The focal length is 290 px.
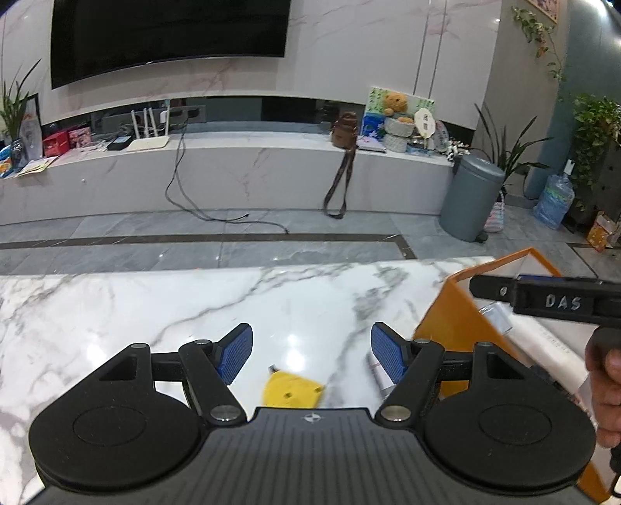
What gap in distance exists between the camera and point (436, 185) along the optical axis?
4.398 feet

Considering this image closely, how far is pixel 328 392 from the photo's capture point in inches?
10.74

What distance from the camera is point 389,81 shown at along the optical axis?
1204 mm

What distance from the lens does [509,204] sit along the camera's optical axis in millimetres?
1822

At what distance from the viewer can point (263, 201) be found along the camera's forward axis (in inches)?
49.88

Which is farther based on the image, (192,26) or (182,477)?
(192,26)

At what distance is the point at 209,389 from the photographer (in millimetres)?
70

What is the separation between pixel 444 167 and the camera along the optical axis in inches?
50.43

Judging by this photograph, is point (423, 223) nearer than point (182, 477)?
No

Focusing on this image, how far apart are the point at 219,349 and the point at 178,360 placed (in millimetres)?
18

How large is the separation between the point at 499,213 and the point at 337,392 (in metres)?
1.543

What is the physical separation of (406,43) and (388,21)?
14.4 centimetres

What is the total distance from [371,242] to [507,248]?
821mm

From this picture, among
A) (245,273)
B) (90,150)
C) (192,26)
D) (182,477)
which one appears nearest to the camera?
(182,477)

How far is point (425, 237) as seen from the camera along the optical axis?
4.195 feet

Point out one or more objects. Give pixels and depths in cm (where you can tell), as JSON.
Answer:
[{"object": "white pack", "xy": [379, 375]}, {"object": "orange box", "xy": [450, 326], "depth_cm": 25.6}, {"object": "marble table", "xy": [155, 311], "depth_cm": 32.0}]

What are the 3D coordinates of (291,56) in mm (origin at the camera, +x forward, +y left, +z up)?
(1078, 92, 921)

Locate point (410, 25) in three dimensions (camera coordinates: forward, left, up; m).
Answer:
(1.002, -0.480, 1.146)
